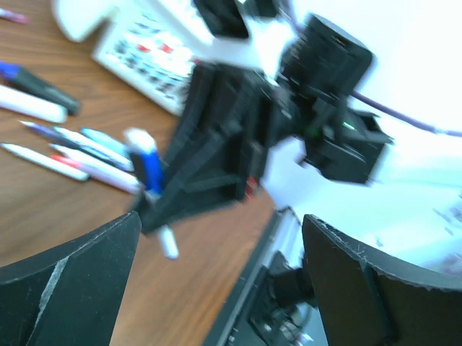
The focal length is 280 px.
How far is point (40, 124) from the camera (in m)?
0.316
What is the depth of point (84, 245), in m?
0.098
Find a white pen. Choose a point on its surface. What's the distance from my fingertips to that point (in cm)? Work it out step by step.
Where the fingertips would meet: pixel (220, 221), depth ~ 14.8 cm
White pen: pixel (99, 171), depth ~ 33.9 cm
Ahead = object depth - fingertip depth = 33.9 - 14.8 = 19.1 cm
Right of the fingertips ~ -15.6 cm
Down from the fingertips ~ -2.9 cm
Straight-line distance = sqrt(ahead**2 + right**2 + down**2) = sqrt(19.1**2 + (-15.6)**2 + (-2.9)**2) = 24.8 cm
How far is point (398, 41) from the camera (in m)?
0.567
